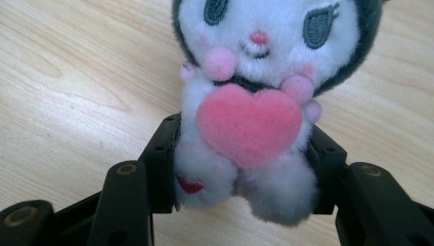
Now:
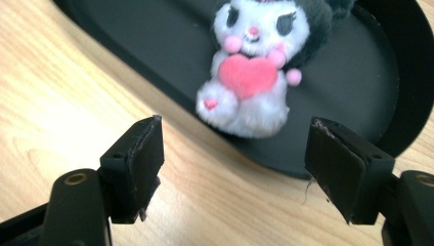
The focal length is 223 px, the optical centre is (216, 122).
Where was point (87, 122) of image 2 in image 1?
out of view
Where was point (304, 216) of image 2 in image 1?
out of view
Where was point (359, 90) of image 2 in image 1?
out of view
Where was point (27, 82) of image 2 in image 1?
out of view
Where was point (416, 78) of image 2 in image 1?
out of view
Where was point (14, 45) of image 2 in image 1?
out of view
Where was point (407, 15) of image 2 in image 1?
out of view
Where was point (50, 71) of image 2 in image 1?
out of view
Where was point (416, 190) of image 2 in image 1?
on the gripper
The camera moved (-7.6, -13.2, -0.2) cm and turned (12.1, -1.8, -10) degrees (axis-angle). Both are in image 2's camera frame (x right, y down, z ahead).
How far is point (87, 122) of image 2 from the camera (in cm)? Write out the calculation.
In image 1: out of view, so can't triangulate
Depth by eye ≈ 16.6 cm
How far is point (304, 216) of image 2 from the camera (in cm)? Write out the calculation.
In image 1: out of view, so can't triangulate
Depth by eye ≈ 16.0 cm
